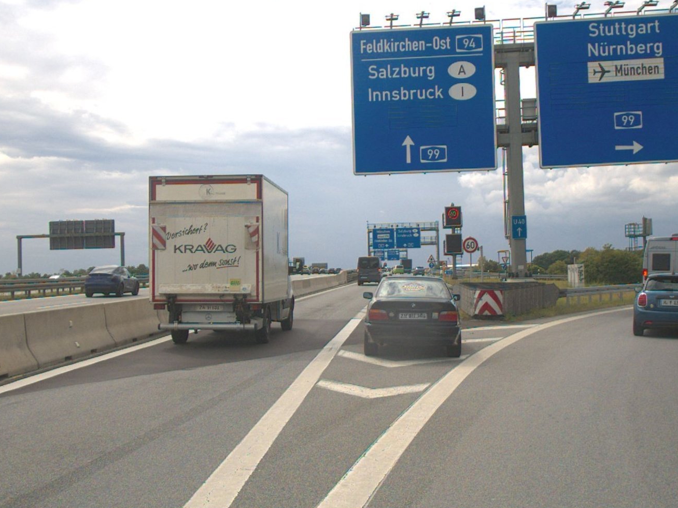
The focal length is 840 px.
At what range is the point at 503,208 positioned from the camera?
116 ft

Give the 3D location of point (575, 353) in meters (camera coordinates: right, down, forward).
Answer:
(4.22, 1.70, 15.10)

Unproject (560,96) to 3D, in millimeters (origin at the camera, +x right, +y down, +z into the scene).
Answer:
(8850, -6015, 33811)

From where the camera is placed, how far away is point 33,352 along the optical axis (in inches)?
496

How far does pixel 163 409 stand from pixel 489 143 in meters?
26.7

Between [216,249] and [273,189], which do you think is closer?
[216,249]

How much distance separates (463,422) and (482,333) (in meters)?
11.3

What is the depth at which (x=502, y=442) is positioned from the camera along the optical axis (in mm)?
7342

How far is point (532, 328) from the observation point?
21030 mm

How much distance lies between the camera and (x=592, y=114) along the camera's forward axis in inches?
1327

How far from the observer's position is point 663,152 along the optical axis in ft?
110

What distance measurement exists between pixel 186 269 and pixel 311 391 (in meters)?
5.30

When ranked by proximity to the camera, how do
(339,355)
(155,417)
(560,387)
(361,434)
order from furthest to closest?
1. (339,355)
2. (560,387)
3. (155,417)
4. (361,434)

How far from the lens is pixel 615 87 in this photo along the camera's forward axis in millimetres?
33676

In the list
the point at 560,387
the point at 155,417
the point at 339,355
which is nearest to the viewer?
the point at 155,417

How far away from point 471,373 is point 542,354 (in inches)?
129

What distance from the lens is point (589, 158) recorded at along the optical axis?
33702mm

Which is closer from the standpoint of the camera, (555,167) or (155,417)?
(155,417)

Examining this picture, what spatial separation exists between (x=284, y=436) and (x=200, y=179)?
8.10m

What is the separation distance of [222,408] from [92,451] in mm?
2183

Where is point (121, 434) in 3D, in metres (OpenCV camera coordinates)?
(-2.03, 1.61, 7.72)

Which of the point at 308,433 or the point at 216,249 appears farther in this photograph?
the point at 216,249

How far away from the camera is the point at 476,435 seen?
7.76m
